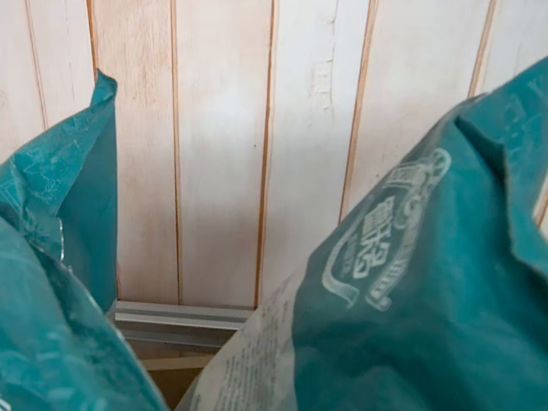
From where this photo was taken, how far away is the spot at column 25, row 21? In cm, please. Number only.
33.6

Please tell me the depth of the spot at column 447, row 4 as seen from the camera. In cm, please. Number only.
37.1

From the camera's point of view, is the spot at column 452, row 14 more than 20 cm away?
yep

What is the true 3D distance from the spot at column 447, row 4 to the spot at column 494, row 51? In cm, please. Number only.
4.5

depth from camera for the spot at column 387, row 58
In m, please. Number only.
0.379

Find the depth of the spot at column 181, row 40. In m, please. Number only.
0.357

